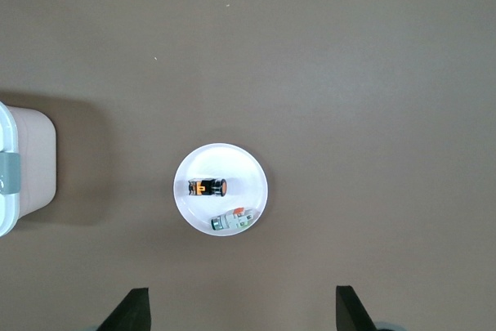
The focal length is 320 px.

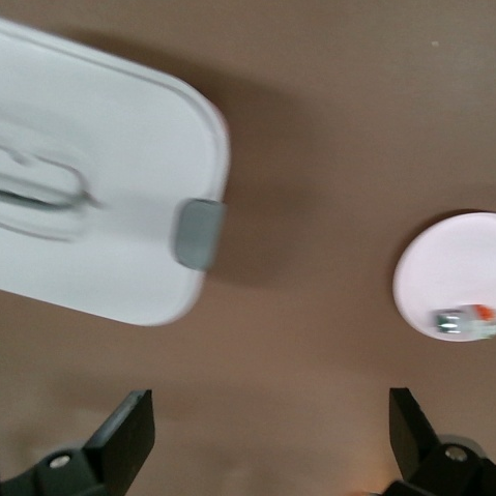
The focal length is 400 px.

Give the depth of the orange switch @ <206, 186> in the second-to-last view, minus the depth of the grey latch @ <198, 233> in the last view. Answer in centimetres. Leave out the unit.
25.0
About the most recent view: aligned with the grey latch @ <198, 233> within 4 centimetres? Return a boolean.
False
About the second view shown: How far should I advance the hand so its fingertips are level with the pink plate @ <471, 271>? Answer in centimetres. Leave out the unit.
35.1
